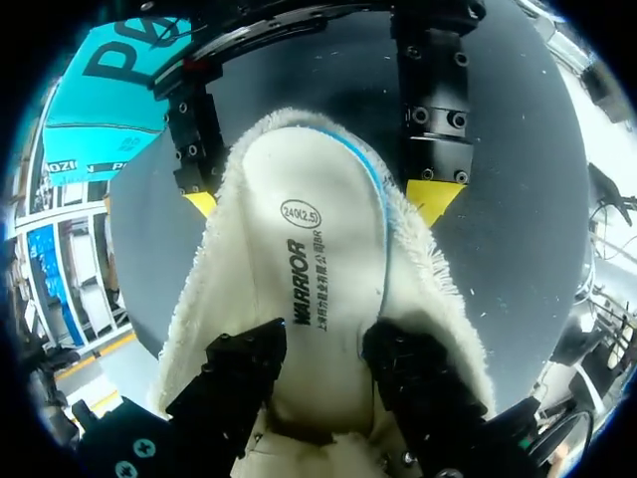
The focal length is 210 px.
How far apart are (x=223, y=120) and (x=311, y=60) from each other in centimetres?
7.6

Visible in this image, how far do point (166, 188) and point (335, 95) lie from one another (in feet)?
0.53

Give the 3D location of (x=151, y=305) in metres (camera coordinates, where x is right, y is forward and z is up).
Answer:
(-0.206, 0.189, -0.083)

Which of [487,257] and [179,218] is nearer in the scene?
[487,257]

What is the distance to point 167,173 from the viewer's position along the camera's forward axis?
150mm

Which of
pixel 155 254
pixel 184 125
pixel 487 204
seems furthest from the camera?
pixel 155 254

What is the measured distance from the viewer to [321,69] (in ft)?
0.34

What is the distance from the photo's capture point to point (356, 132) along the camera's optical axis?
10.6cm

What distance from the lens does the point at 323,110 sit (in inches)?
4.27

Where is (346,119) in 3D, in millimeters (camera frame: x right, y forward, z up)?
(16, 106, 67)

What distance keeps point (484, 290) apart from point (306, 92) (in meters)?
0.16

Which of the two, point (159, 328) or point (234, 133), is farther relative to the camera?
point (159, 328)

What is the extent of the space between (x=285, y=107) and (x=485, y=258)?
15.1 cm

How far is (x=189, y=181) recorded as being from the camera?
8.5 centimetres

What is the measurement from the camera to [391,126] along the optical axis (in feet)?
0.33

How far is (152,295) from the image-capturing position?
18.3cm

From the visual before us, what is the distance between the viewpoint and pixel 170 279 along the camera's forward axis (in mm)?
166

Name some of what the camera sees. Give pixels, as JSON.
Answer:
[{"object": "insole", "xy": [318, 299]}]
